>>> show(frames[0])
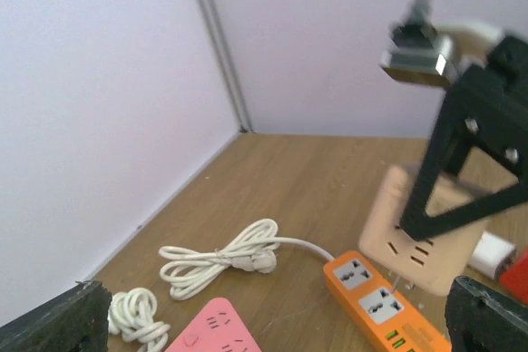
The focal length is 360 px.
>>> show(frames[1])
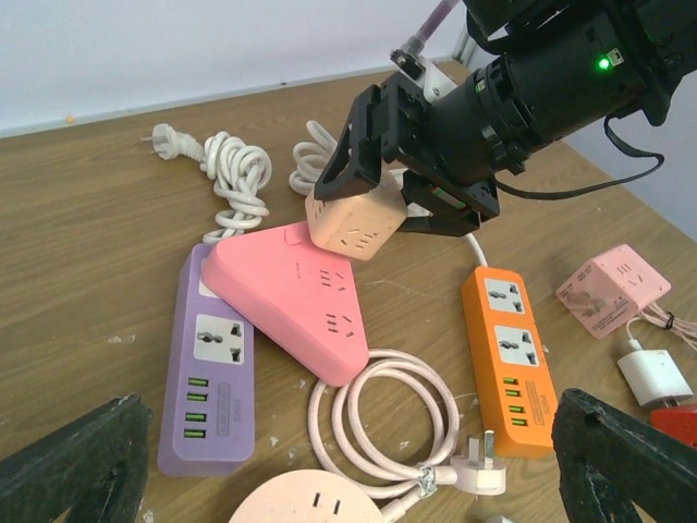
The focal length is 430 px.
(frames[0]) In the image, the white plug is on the right.
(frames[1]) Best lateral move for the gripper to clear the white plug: left.
